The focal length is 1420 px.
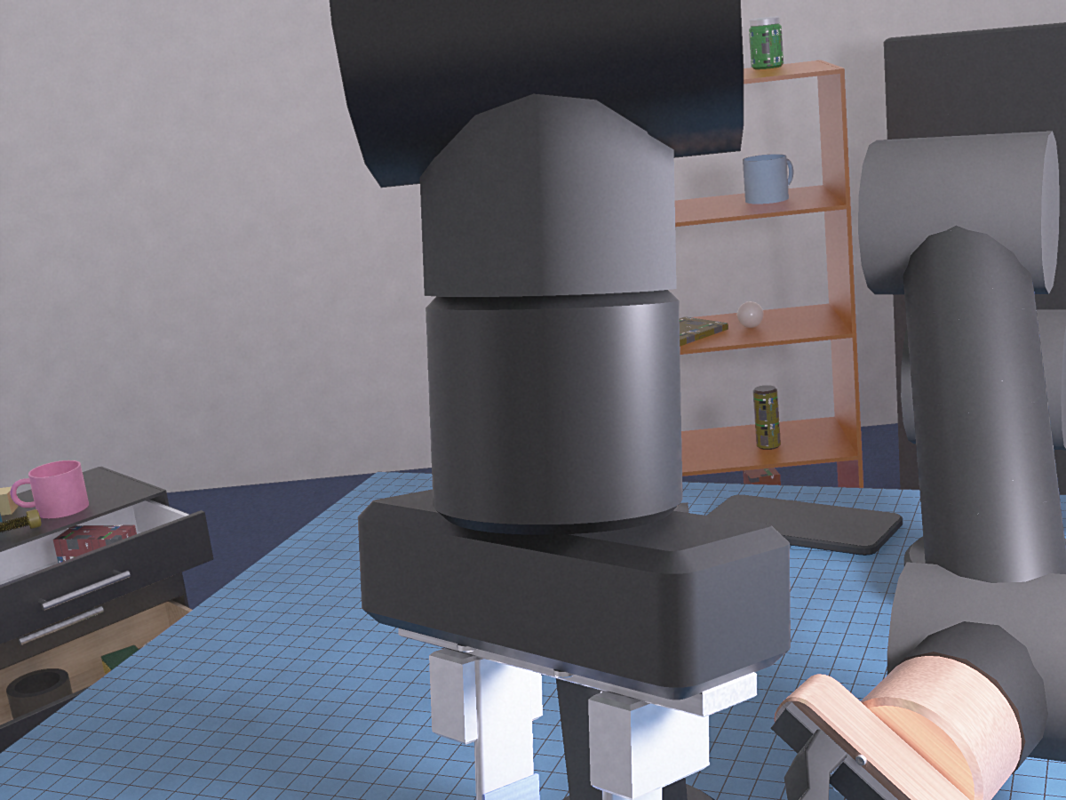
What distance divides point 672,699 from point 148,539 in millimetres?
2192

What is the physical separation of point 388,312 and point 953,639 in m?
3.337

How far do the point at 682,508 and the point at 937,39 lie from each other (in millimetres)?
2508

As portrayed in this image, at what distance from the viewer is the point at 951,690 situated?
0.656 meters

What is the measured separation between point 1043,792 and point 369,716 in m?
0.435

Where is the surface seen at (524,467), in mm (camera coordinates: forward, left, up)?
(323, 2, -15)

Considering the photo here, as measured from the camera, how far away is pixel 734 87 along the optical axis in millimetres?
313

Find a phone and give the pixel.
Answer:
(815, 523)

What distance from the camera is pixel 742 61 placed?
307mm

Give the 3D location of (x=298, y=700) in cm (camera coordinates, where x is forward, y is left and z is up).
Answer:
(100.6, 16.6, -21.3)

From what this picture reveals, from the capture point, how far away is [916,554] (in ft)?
3.426

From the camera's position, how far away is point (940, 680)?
0.662 m

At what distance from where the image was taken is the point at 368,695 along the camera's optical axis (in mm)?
1001

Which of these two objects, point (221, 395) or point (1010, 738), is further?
point (221, 395)

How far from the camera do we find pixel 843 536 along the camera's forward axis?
1.157m

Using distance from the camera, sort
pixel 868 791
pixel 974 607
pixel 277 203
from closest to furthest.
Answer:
pixel 868 791 < pixel 974 607 < pixel 277 203

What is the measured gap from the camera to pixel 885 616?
103.1cm

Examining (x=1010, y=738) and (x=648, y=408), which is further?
(x=1010, y=738)
